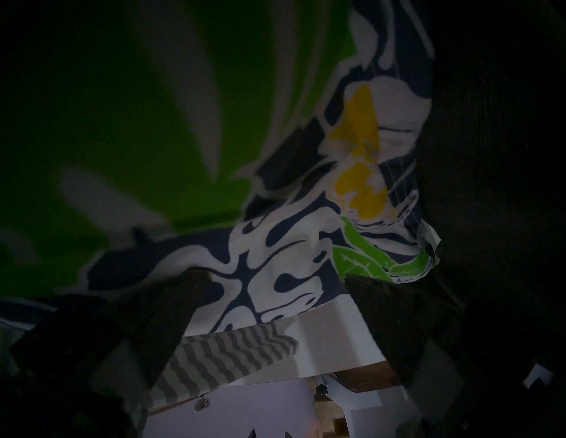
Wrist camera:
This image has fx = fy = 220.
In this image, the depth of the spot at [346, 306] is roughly 54.4 cm.
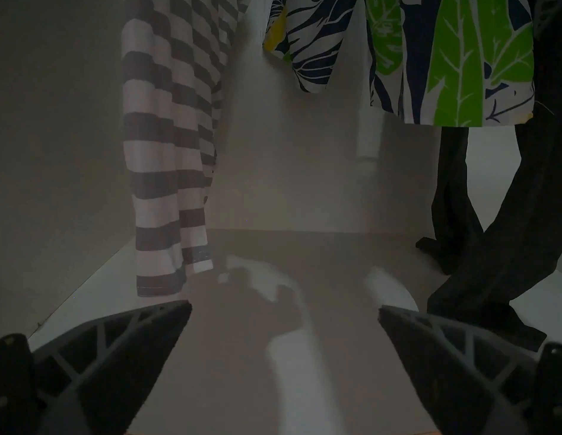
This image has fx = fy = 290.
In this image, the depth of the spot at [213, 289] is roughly 46.1 cm.
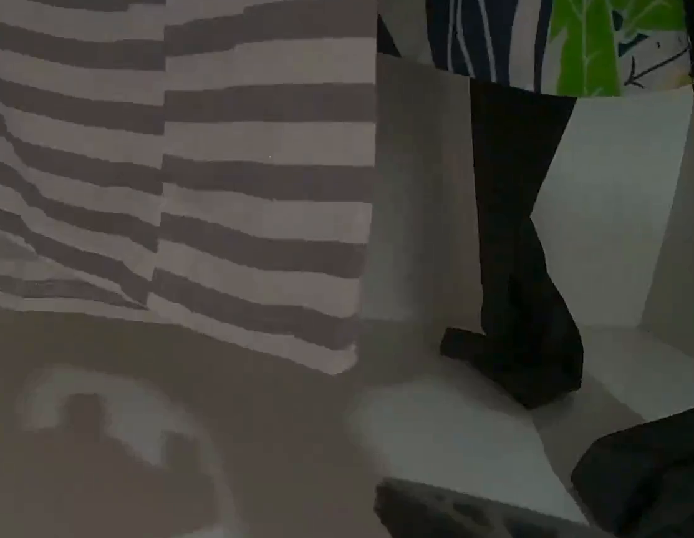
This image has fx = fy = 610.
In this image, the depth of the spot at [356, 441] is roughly 48.6 cm.
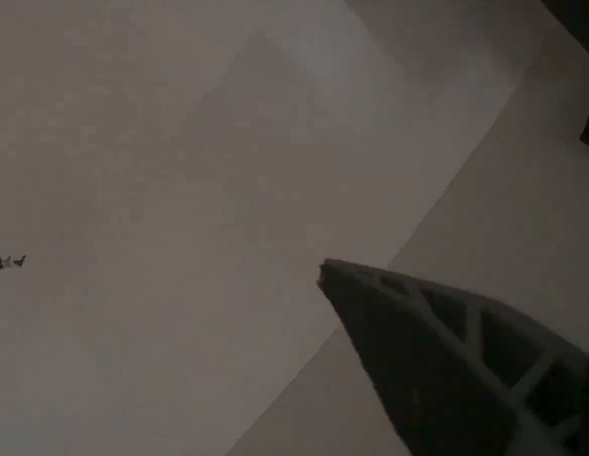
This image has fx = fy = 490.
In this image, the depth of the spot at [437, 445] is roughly 8.7 cm.
